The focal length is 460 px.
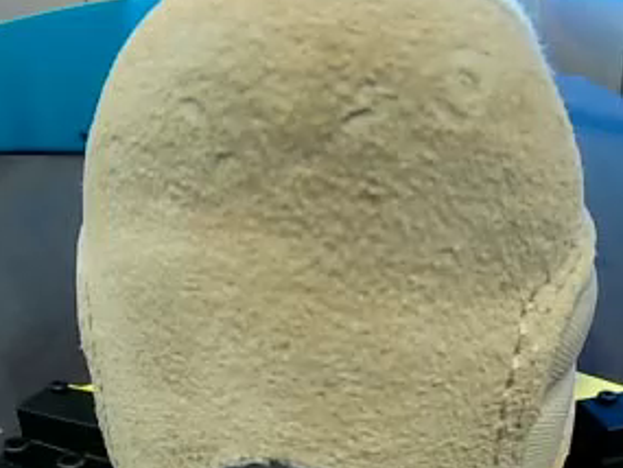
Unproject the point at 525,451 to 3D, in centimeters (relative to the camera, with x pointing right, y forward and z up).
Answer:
(2.5, 4.7, -2.7)

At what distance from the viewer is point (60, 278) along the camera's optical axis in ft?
0.692

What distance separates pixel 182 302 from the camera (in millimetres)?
48

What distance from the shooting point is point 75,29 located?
348 millimetres

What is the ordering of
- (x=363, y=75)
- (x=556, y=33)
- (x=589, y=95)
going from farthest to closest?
(x=556, y=33), (x=589, y=95), (x=363, y=75)

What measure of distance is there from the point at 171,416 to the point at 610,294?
204 millimetres

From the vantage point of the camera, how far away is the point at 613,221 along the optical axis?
24.6cm

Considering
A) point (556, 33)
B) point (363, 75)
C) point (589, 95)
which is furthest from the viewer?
point (556, 33)

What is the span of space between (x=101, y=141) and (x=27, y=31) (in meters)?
0.433

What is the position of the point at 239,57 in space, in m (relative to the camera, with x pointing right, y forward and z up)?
(-0.007, 0.043, 0.017)

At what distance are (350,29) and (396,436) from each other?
4.1cm

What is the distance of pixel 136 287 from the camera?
0.163ft

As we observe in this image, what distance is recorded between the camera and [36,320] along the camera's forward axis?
18.0 cm

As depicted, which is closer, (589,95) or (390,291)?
(390,291)

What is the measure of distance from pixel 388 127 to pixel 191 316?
0.028m

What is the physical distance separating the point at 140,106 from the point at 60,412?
0.059 m

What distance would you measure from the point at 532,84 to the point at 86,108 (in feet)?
1.395

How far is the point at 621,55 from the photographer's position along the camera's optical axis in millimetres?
1663

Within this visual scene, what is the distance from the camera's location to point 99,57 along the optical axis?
14.15 inches

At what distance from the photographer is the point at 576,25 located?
1691mm

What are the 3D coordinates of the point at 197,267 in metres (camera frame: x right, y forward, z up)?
(-0.012, 0.047, -0.004)

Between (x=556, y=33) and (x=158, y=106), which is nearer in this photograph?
(x=158, y=106)

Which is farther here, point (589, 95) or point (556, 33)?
point (556, 33)
